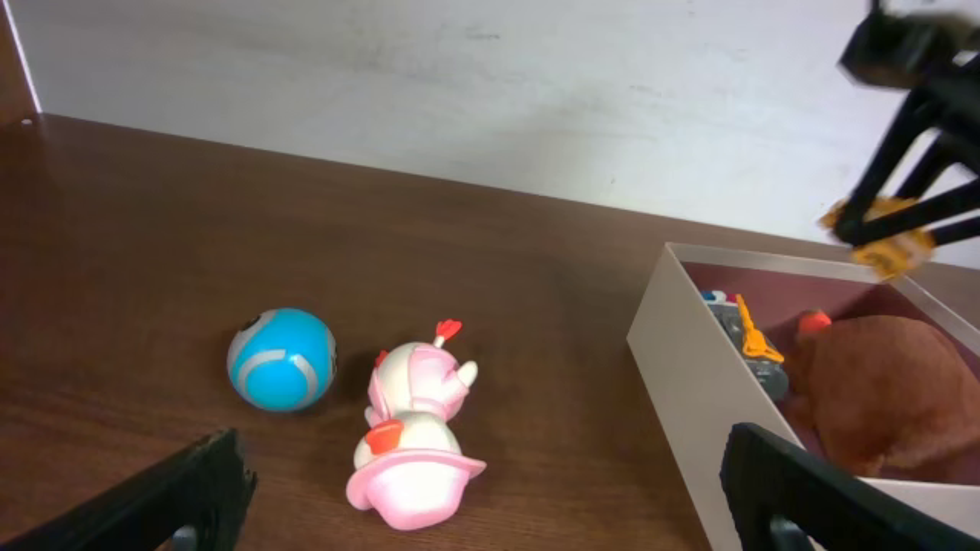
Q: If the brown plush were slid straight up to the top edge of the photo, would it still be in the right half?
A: yes
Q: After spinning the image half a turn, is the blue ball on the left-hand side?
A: no
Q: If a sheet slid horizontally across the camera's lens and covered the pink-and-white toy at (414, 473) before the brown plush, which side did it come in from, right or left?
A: left
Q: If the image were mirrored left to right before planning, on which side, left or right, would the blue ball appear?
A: right
